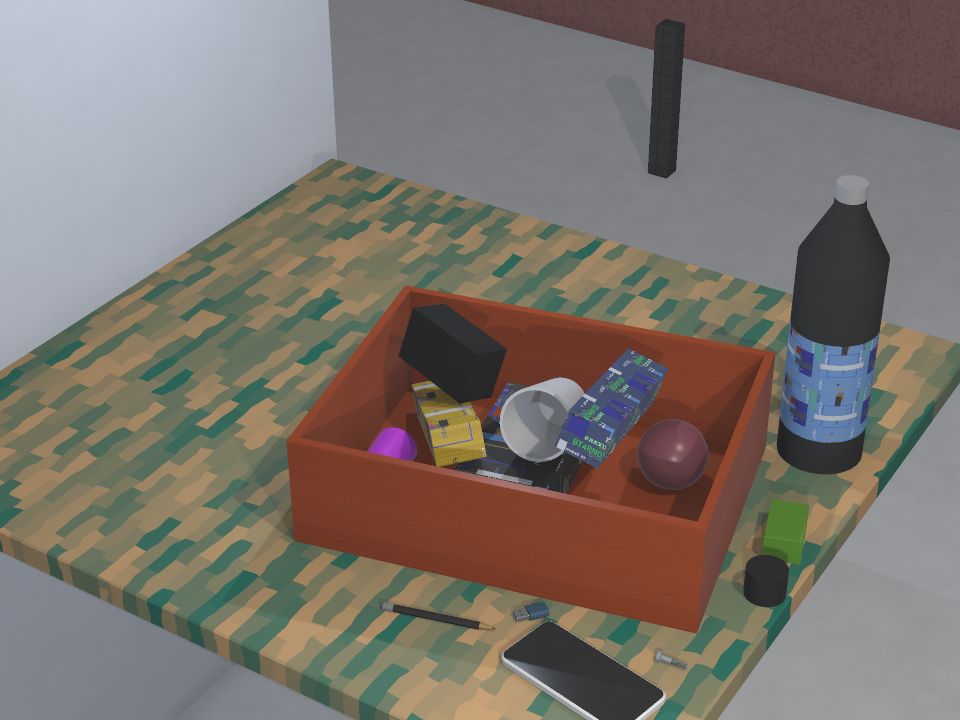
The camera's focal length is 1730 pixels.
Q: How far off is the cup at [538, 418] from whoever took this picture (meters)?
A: roughly 1.72m
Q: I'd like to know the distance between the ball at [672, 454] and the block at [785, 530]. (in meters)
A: roughly 0.13m
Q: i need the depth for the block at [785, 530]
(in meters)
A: roughly 1.65m
